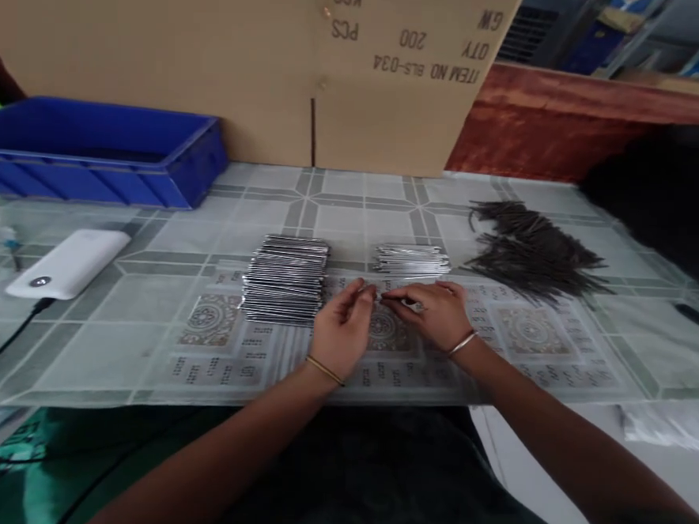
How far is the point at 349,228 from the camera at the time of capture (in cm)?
51.5

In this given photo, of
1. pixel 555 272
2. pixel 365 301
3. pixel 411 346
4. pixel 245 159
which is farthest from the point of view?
pixel 245 159

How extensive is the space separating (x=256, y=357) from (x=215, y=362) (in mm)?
47

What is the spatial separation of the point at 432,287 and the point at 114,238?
1.613 ft

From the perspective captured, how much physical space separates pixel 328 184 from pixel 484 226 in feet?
1.300

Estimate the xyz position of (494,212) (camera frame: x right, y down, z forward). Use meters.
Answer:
(0.334, -0.152, 0.561)

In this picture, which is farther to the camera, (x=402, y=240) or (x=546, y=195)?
(x=546, y=195)

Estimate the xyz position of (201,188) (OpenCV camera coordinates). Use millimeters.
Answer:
(-297, -197, 519)

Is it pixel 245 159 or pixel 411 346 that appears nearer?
pixel 411 346

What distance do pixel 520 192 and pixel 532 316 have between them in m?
0.507

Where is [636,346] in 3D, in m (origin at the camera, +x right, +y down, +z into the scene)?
(0.485, 0.190, 0.403)

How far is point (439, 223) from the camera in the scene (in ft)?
1.846

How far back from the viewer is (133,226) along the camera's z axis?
46.2 centimetres

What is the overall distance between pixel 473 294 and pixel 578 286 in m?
0.225

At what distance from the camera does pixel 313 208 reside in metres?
0.549

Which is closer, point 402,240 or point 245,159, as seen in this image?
point 402,240

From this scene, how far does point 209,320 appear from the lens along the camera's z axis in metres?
0.358

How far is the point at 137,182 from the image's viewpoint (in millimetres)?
424

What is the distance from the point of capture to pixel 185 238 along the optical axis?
0.460 metres

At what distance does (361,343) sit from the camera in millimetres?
257

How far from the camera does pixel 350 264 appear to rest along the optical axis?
45.1 cm

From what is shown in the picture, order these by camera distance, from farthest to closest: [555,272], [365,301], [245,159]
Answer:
[245,159], [555,272], [365,301]

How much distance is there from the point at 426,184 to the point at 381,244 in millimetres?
325
